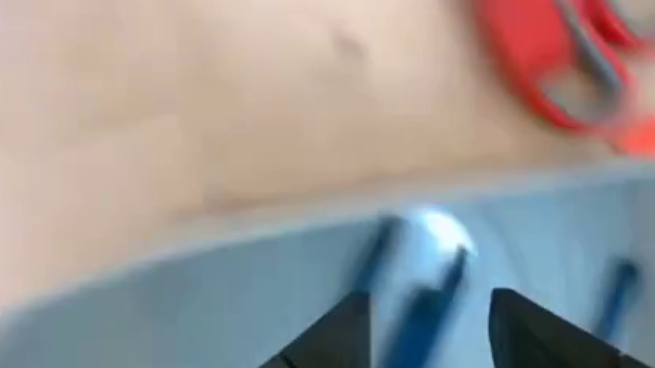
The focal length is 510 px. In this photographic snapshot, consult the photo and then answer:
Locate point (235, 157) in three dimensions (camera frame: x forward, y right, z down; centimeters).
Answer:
(17.0, -2.9, -0.8)

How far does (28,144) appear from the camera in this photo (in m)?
0.166

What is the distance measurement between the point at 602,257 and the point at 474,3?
107 mm

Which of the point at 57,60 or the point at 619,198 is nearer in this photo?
the point at 57,60

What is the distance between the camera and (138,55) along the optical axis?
6.44 inches

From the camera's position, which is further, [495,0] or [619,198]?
[619,198]

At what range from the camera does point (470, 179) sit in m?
0.177

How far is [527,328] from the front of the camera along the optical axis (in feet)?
0.260

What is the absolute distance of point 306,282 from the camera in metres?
0.179

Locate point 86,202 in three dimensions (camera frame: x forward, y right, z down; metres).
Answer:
(0.169, -0.076, 0.006)

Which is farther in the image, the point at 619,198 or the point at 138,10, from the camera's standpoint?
the point at 619,198

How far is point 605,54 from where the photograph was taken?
0.167 meters

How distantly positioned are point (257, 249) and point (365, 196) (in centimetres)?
4.1

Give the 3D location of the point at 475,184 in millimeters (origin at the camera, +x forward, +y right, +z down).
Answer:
(178, 53, 0)

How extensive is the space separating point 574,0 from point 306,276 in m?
0.130

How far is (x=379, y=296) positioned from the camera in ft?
0.593

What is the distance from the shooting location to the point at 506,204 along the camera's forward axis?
0.180 meters

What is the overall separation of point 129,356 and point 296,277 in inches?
2.51

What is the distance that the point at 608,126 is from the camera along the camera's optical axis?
6.85 inches

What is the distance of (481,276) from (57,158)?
14.8cm
